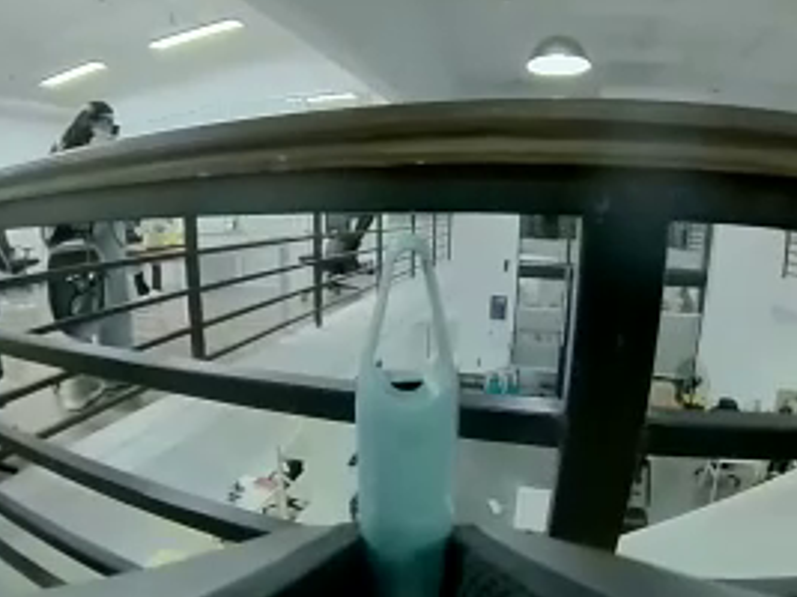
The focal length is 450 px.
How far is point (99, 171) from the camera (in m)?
0.387
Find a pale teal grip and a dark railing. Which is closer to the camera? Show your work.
Pale teal grip: pixel (407, 410), depth ≈ 9.3 cm
Dark railing: pixel (625, 171), depth ≈ 26.9 cm
Compare the depths: 9.3 < 26.9
Closer to the camera: pale teal grip
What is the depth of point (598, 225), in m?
0.290
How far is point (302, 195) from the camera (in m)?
0.338
